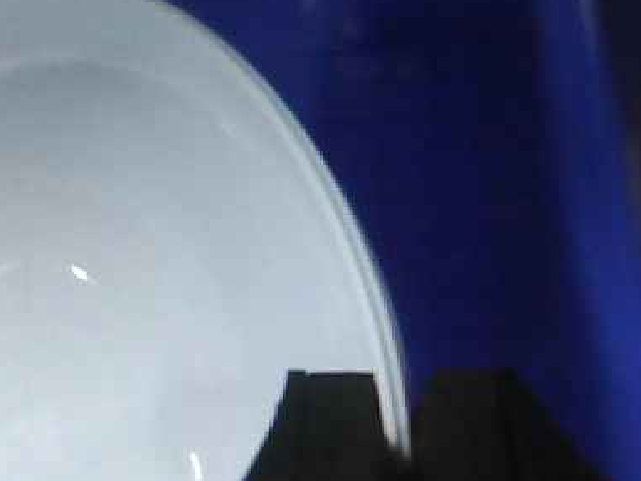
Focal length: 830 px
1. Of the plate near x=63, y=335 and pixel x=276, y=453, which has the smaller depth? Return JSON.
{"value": "pixel x=276, y=453"}
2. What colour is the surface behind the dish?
It is a deep blue.
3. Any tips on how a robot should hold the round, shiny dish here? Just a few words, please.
Grip the rim gently but firmly.
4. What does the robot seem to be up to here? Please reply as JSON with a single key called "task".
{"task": "gripping a dish by its rim"}
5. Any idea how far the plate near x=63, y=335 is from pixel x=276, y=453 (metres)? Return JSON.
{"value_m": 0.082}
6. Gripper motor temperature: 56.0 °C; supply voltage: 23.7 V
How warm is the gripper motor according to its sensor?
The gripper motor is at 56.0 °C.
